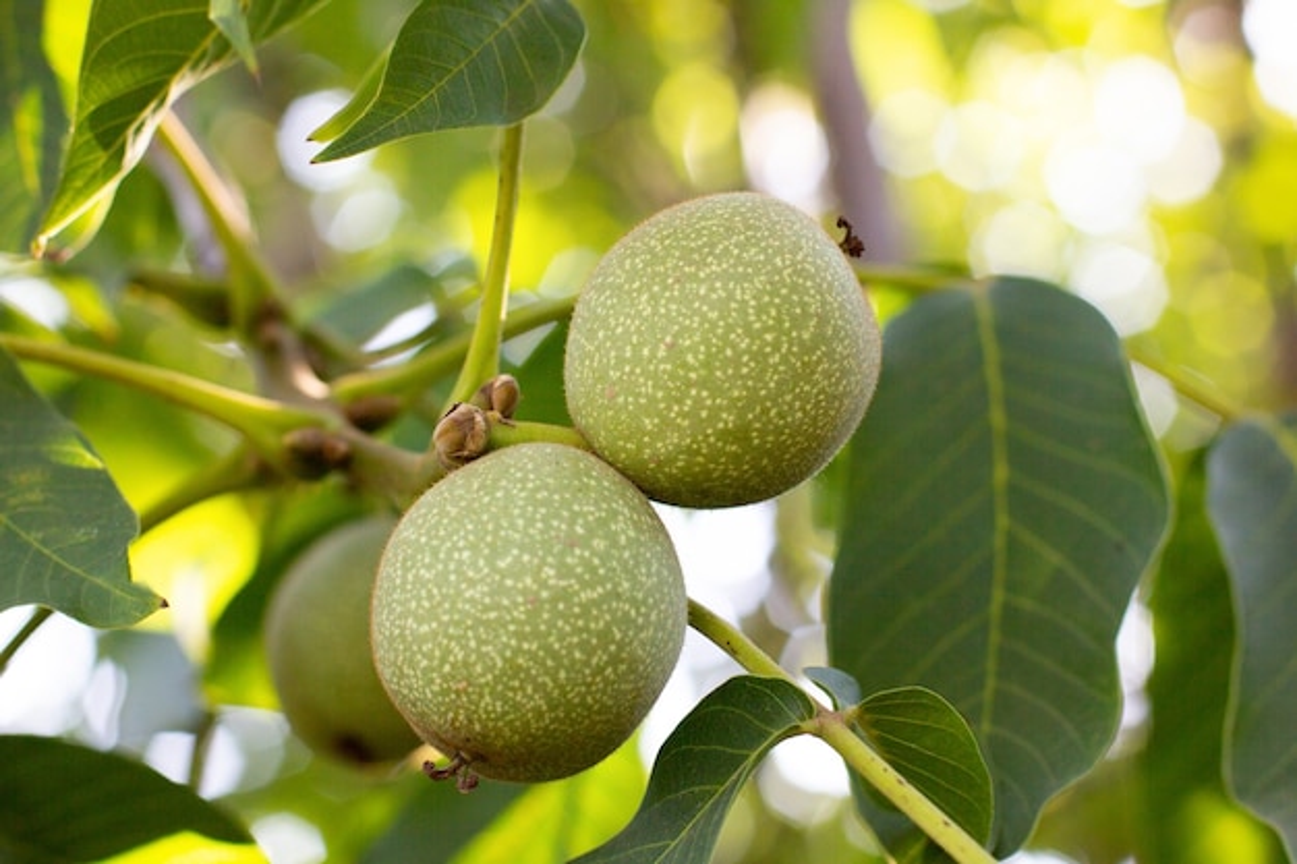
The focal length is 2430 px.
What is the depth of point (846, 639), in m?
0.400
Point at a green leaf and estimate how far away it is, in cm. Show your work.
Position in the image: (999, 529)
Opposite edges: (999, 280), (1003, 852)
Apparent span = √((1003 - 999)² + (852 - 280)²) = 572 px
True span ≈ 9.5 cm
Distance = focal length × true span / apparent span = 2430 × 9.5 / 572 = 40.4 cm
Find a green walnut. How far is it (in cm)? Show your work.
Position in the image: (529, 614)
Opposite edges: (471, 784), (574, 448)
Apparent span = √((574 - 471)² + (784 - 448)²) = 351 px
True span ≈ 4.7 cm
Distance = focal length × true span / apparent span = 2430 × 4.7 / 351 = 32.5 cm
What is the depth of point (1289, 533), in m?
0.418
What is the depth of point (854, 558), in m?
0.408
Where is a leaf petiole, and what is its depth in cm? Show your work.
Position in the image: (494, 276)
Opposite edges: (467, 400), (521, 123)
Apparent span = √((521 - 467)² + (400 - 123)²) = 282 px
True span ≈ 4.4 cm
Distance = focal length × true span / apparent span = 2430 × 4.4 / 282 = 37.9 cm
